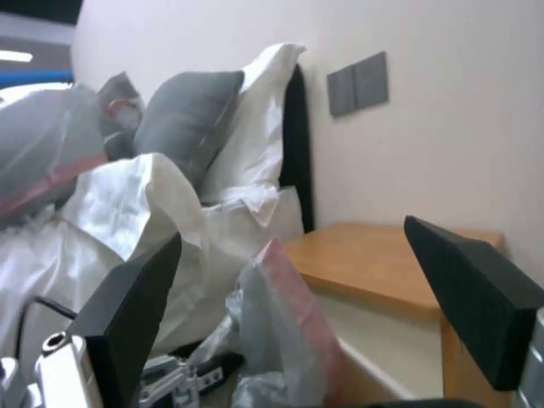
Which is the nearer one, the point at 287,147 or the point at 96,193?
the point at 96,193

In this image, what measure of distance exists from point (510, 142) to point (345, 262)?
0.360 m

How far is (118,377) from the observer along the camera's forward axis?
7.7cm

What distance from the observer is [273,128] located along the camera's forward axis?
0.790 m

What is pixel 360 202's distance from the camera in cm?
76.7

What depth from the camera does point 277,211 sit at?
775mm

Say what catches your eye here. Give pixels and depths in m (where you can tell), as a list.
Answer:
- table (368, 261): 0.489 m
- bag (283, 318)

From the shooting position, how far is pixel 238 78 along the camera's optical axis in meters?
0.756

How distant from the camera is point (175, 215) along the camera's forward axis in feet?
1.484

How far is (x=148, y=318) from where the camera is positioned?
95 mm

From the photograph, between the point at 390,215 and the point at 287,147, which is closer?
the point at 390,215

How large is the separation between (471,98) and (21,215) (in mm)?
840

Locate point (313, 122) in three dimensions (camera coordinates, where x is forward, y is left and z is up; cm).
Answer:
(85.3, -12.8, 19.6)

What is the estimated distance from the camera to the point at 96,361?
73mm

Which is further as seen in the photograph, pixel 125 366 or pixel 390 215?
pixel 390 215

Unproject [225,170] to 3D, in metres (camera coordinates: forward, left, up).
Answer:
(0.779, 0.134, 0.075)

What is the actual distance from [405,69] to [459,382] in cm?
50.9

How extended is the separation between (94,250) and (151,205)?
14.1cm
